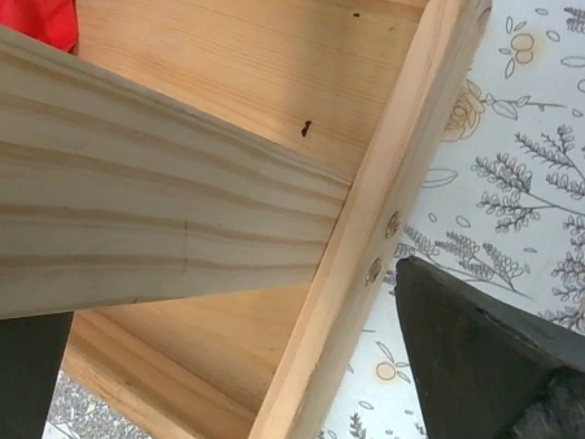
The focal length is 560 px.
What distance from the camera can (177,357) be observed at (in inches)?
11.93

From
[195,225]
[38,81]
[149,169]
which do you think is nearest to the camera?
[38,81]

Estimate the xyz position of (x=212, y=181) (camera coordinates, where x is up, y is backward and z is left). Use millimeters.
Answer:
(10, -141, 21)

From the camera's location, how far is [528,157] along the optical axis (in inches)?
9.87

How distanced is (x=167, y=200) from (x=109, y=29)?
25.2 centimetres

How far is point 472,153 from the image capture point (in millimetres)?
259

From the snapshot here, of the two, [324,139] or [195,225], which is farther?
[324,139]

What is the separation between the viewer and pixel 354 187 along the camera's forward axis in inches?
8.79

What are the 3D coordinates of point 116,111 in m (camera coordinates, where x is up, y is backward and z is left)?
(0.021, -0.105, 0.034)

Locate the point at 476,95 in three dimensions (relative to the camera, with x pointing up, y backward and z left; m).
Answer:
(0.056, -0.260, -0.082)

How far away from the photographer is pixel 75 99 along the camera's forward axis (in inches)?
3.77

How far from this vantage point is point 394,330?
267 mm

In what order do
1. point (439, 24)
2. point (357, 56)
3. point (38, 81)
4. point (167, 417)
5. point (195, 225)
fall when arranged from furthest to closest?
point (357, 56) → point (167, 417) → point (439, 24) → point (195, 225) → point (38, 81)

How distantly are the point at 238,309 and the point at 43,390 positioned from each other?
0.172m

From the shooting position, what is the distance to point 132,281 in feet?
0.405

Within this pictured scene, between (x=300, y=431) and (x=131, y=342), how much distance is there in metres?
0.115

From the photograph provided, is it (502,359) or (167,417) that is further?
(167,417)

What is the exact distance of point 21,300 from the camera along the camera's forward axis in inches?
3.77

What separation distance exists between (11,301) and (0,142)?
0.029 metres

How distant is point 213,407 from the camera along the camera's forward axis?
0.274 m

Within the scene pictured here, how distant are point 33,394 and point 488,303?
9.5cm

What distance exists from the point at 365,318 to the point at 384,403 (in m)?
0.040
